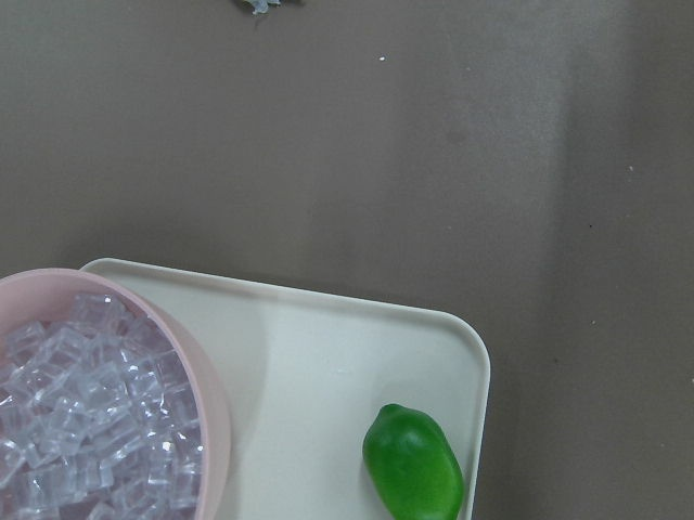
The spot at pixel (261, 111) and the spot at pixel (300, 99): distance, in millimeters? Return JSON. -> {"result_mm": 31}
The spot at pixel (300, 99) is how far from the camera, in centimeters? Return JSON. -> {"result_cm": 37.1}
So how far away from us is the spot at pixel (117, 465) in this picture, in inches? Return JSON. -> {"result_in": 11.3}
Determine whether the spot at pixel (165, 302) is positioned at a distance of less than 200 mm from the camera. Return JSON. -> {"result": false}
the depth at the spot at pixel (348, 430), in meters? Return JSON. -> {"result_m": 0.322}
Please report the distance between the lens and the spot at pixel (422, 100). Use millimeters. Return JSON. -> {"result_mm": 351}
